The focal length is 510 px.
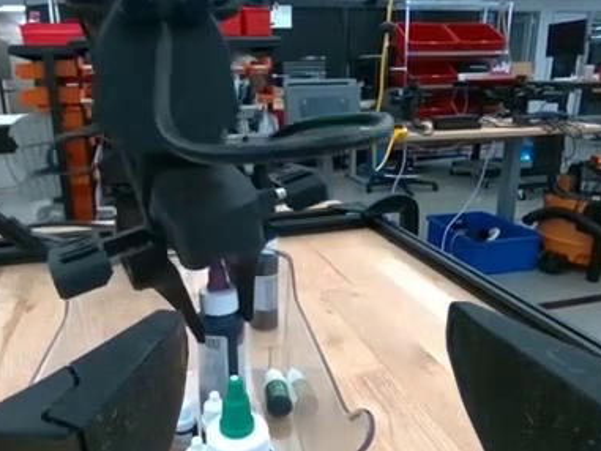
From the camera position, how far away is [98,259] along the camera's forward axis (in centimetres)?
29.2

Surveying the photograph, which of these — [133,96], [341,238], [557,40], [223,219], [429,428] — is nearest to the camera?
[133,96]

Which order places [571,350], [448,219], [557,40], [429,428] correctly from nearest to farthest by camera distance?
[571,350] → [429,428] → [448,219] → [557,40]

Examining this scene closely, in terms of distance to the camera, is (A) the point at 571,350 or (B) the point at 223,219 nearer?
(A) the point at 571,350

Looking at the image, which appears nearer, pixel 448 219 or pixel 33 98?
pixel 33 98

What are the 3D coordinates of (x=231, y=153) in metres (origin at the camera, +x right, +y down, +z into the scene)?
(-0.029, -0.029, 0.207)

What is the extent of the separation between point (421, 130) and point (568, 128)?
2.959ft

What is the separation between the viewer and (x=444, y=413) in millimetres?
390

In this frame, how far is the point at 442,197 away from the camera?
3698 millimetres

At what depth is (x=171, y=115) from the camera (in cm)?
21.2

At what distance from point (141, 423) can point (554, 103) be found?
3.90 metres

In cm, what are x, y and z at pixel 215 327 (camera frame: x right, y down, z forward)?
(-5.1, 6.0, 29.9)

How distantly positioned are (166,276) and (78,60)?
2.45m

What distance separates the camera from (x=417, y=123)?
8.827 ft

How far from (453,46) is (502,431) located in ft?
11.45

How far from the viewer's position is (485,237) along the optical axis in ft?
9.82

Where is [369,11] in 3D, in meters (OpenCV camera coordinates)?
(0.530, -1.655, 4.004)

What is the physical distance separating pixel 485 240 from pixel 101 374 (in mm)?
3070

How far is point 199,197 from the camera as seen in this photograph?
9.91 inches

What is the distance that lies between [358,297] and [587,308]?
2059 mm

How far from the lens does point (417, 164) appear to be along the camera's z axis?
174.00 inches

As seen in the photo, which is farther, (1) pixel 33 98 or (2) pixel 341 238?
(1) pixel 33 98

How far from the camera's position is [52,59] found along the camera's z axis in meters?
2.35
